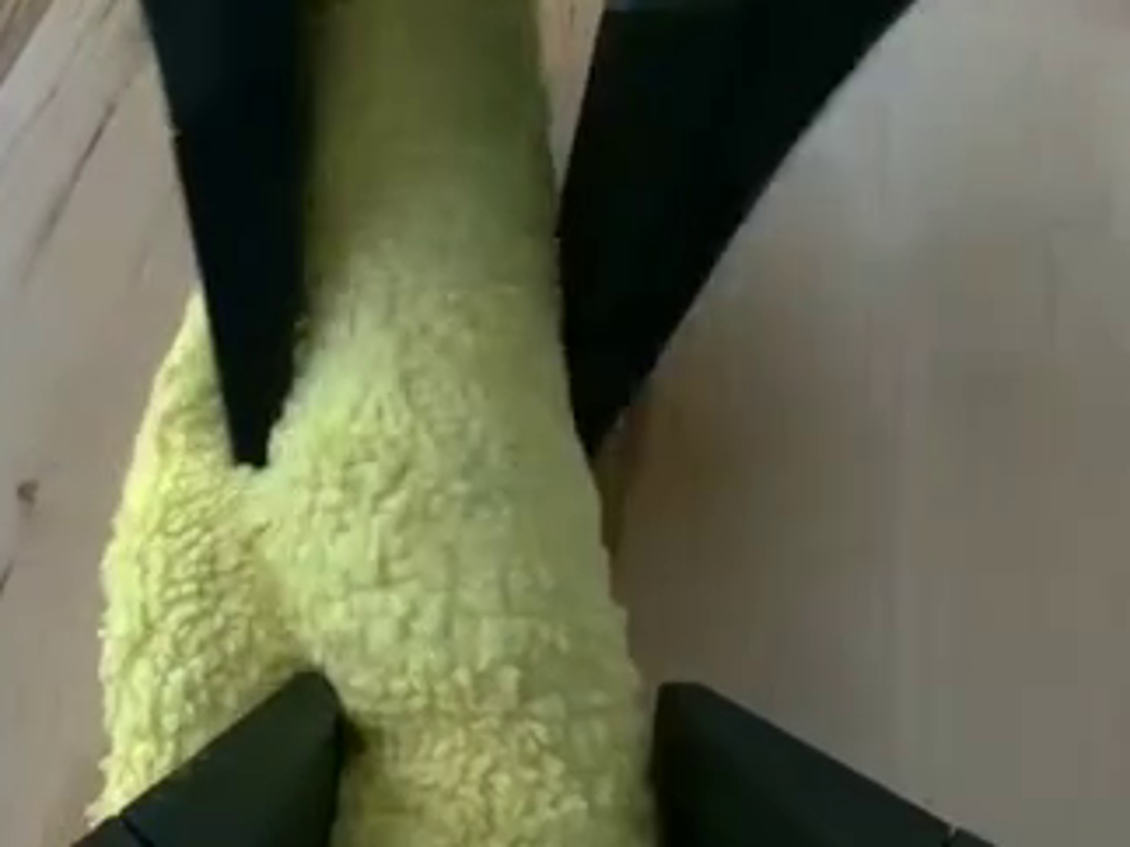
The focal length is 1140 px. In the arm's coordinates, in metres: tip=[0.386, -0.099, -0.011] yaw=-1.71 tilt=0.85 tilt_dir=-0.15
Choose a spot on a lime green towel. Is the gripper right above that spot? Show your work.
Lime green towel: pixel (393, 561)
Where the gripper would land: (520, 740)
Gap right in the image ≈ -0.013 m
Gap up in the image ≈ 0.012 m
Image right, in the arm's axes = (cos(yaw), sin(yaw)) = (cos(-1.71), sin(-1.71)) = (-0.139, -0.990)
Image up, in the arm's axes = (-sin(yaw), cos(yaw)) = (0.990, -0.139)
Move = gap right × image right + gap up × image up = -0.013 × (-0.139, -0.990) + 0.012 × (0.990, -0.139) = (0.014, 0.011) m
New position = tip + move = (0.386, -0.099) + (0.014, 0.011) = (0.400, -0.088) m
Length of the move = √(0.014² + 0.011²) = 0.018 m
Lined up (within 0.02 m)? 0.018 < 0.02, so yes
